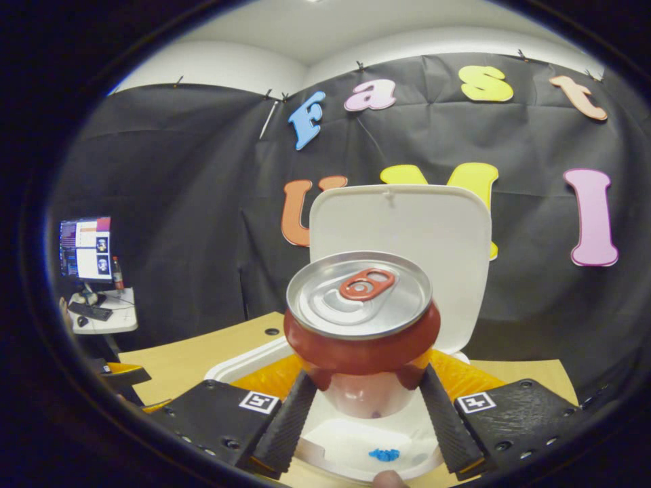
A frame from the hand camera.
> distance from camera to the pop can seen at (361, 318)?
Depth: 0.074 m.
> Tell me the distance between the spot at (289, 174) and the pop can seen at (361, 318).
Straight line: 0.926 m.
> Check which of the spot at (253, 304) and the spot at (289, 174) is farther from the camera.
The spot at (253, 304) is deeper.
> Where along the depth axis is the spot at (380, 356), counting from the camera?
Its depth is about 0.067 m.
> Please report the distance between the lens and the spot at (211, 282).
The spot at (211, 282) sits about 0.965 m away.
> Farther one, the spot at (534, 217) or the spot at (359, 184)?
I think the spot at (359, 184).
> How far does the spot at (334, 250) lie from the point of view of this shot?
0.241 m or so.
